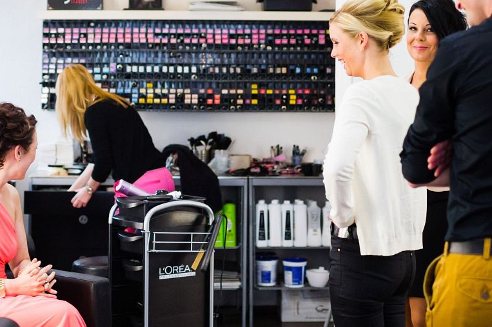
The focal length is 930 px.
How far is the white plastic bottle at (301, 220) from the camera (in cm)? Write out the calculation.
Edges: (300, 200), (300, 247)
Physical size: about 33.0 cm
Size in pixels = 247 - 200 = 47 px
Distance = focal length * physical size / size in pixels = 930 * 33.0 / 47 = 653.0 cm
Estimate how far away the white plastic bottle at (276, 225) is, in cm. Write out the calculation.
Edges: (275, 199), (275, 246)
Physical size: about 33.2 cm
Size in pixels = 246 - 199 = 47 px
Distance = focal length * physical size / size in pixels = 930 * 33.2 / 47 = 656.9 cm
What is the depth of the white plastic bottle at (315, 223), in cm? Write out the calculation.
Edges: (314, 200), (314, 247)
Physical size: about 32.7 cm
Size in pixels = 247 - 200 = 47 px
Distance = focal length * physical size / size in pixels = 930 * 32.7 / 47 = 647.0 cm
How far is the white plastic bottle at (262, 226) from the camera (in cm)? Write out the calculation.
Edges: (262, 199), (262, 247)
Physical size: about 33.5 cm
Size in pixels = 247 - 199 = 48 px
Distance = focal length * physical size / size in pixels = 930 * 33.5 / 48 = 649.1 cm
